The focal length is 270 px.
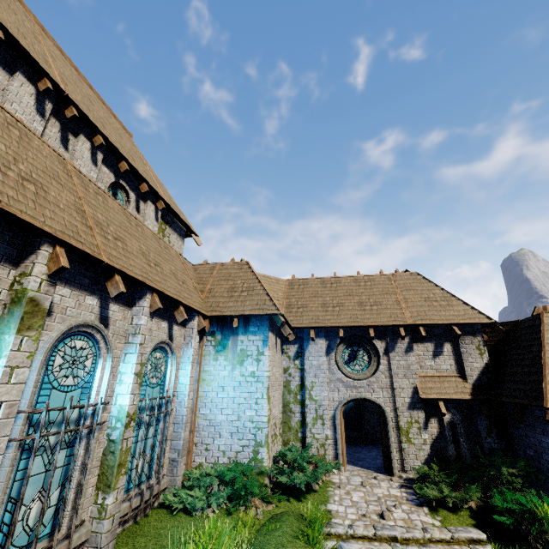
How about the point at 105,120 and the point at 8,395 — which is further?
the point at 105,120

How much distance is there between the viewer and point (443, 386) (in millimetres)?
11461

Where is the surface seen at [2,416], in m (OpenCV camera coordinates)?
(-4.05, 2.11, 4.08)

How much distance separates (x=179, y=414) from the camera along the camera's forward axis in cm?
921

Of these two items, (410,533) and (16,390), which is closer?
(16,390)

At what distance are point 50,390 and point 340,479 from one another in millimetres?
10326

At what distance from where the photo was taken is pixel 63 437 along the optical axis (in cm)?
553

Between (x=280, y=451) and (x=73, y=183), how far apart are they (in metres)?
11.0

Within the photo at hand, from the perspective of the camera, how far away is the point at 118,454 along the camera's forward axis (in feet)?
20.6

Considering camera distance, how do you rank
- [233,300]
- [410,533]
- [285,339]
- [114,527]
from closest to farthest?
[114,527]
[410,533]
[233,300]
[285,339]

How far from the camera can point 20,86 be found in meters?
7.69

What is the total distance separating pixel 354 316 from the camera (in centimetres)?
1314

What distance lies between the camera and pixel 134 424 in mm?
6789

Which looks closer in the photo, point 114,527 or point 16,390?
point 16,390

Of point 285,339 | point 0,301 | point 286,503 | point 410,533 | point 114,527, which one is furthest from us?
point 285,339

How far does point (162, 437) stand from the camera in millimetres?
8570

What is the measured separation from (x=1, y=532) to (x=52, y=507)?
0.89 m

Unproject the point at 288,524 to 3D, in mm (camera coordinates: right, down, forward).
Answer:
(377, 6668, 7320)

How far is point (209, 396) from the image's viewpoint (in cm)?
1041

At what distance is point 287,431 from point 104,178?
13.0 meters

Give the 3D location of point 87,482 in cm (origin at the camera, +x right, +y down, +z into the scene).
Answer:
(-394, 438, 577)

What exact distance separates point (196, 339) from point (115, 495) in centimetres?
491

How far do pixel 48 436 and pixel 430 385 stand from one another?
12.6 metres
